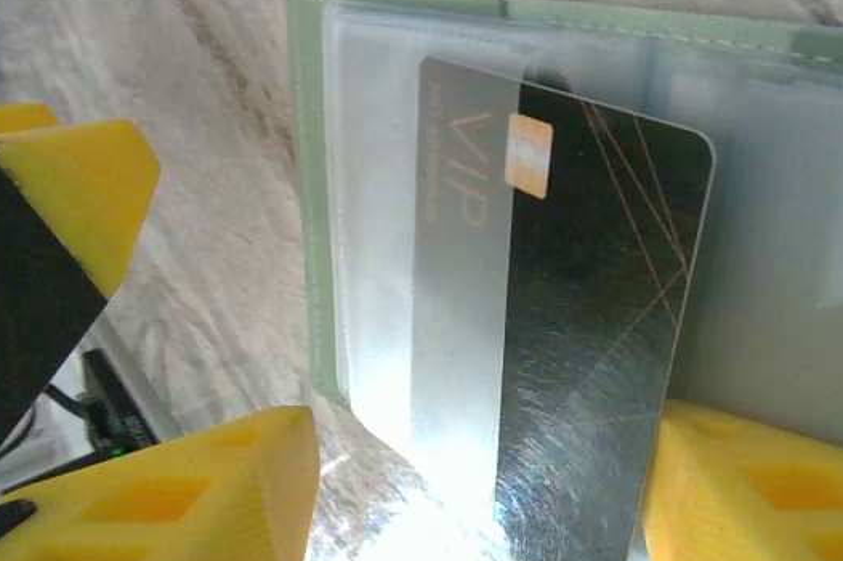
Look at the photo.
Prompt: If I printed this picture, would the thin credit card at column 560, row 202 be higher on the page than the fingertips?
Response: yes

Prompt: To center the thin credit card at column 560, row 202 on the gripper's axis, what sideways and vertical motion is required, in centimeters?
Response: right by 1.2 cm and up by 3.2 cm

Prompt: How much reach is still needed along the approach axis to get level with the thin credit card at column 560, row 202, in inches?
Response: 0.5 in

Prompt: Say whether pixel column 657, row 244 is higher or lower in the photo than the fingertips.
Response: higher

